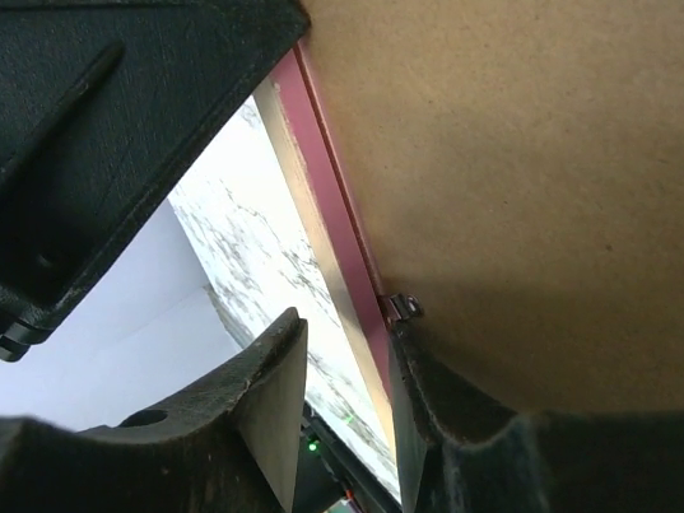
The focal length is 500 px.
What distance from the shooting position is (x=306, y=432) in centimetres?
42.8

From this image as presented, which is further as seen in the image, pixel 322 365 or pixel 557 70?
pixel 322 365

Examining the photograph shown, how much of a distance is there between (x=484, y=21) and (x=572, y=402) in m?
0.077

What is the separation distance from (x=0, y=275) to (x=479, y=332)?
100mm

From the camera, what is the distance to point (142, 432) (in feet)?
0.216

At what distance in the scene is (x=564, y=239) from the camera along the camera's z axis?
0.266 ft

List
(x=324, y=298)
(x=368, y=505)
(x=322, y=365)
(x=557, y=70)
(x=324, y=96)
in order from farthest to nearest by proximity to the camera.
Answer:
1. (x=368, y=505)
2. (x=322, y=365)
3. (x=324, y=298)
4. (x=324, y=96)
5. (x=557, y=70)

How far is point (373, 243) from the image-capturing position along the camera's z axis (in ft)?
0.461

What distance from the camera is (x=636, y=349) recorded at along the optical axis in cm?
8.0

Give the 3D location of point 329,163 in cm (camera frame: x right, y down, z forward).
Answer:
(-0.3, -2.5, 13.3)

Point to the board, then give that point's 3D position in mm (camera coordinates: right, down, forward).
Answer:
[566,148], at (33, -16, 73)

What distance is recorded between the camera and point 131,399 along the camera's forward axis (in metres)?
0.638

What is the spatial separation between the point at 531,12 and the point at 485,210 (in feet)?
0.119

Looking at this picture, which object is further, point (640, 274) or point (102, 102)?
point (102, 102)

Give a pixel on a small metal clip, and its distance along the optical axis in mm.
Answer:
[400,304], 144 mm

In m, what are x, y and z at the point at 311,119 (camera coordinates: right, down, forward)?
(-0.008, -0.035, 0.126)

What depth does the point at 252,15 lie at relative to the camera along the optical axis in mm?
102

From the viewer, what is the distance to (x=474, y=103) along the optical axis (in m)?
0.083
